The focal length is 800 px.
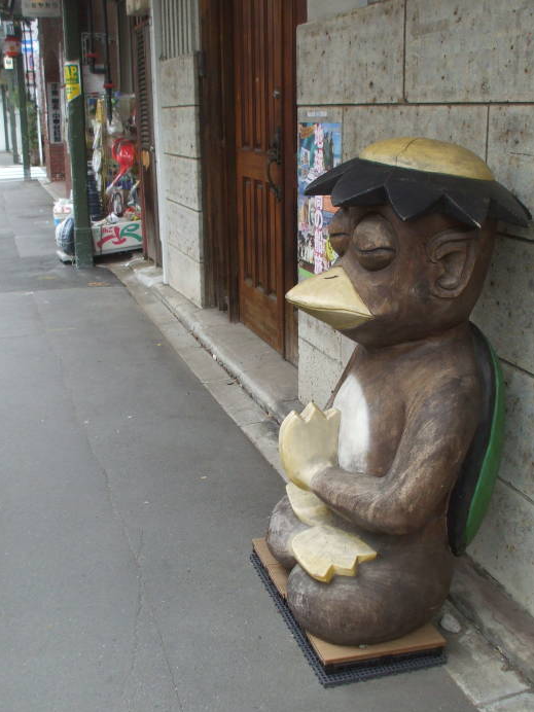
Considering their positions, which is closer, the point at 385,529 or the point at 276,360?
the point at 385,529

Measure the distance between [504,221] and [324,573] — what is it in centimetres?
125

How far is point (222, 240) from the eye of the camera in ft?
21.8

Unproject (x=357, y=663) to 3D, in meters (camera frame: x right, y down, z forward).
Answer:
(0.29, 1.00, 2.60)

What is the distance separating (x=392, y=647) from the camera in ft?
8.60

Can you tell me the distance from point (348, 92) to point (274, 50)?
1.80 meters

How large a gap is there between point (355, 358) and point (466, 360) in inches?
18.0

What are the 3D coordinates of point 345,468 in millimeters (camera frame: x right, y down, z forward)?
(263, 379, 2704)

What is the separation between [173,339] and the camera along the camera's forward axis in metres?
6.58

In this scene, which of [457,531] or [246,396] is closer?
[457,531]

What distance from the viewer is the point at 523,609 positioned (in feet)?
9.02

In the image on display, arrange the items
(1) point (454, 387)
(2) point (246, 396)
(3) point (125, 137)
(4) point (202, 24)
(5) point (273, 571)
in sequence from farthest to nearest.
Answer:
(3) point (125, 137)
(4) point (202, 24)
(2) point (246, 396)
(5) point (273, 571)
(1) point (454, 387)

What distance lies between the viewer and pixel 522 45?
2478 mm

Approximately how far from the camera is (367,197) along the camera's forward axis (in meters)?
2.34

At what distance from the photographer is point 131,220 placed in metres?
9.84

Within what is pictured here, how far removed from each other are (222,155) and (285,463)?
4.19 m

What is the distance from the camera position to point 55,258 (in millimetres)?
10235

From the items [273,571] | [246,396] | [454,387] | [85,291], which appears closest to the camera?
[454,387]

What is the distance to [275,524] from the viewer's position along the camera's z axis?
3011 mm

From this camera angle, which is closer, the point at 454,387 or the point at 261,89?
the point at 454,387

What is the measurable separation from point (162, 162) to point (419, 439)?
19.8 feet

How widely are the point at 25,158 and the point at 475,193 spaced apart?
71.3 feet

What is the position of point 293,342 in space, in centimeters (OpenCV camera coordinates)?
(18, -9, 546)
